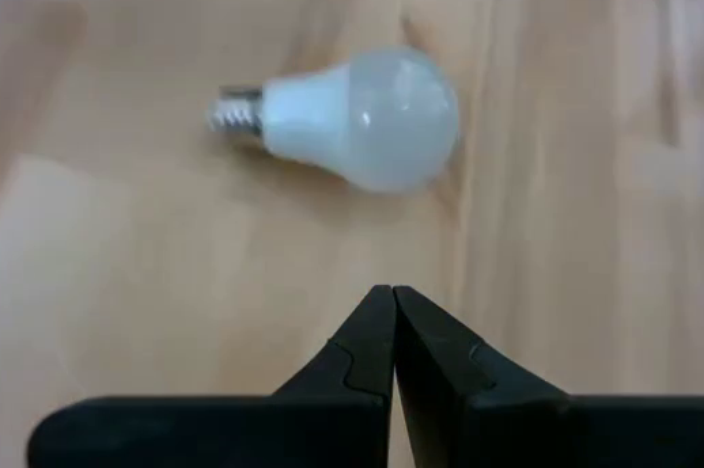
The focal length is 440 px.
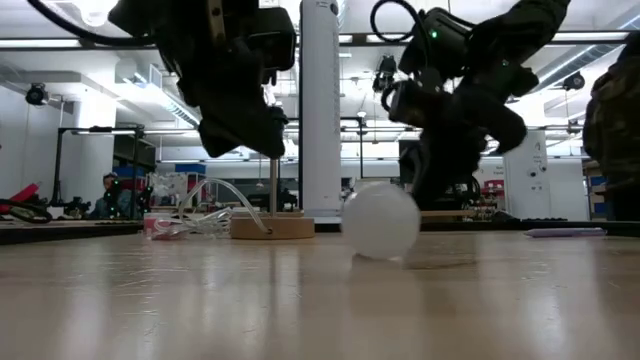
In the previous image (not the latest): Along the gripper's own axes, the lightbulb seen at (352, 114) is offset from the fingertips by 0.4in left, 1.5in up and 3.0in forward.
